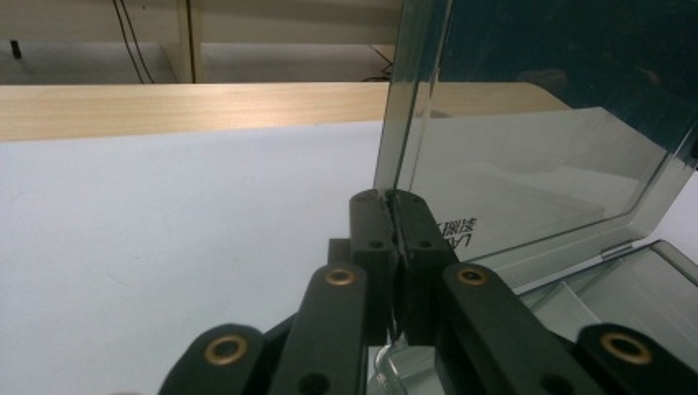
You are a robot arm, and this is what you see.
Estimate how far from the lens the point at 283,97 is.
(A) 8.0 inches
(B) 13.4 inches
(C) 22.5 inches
B
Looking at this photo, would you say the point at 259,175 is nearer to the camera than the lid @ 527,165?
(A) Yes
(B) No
B
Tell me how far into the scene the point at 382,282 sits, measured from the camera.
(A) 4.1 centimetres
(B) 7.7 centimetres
B
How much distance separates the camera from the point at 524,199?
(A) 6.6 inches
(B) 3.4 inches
A
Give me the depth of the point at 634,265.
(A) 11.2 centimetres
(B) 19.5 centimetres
B
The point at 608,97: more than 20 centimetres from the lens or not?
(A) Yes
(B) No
B
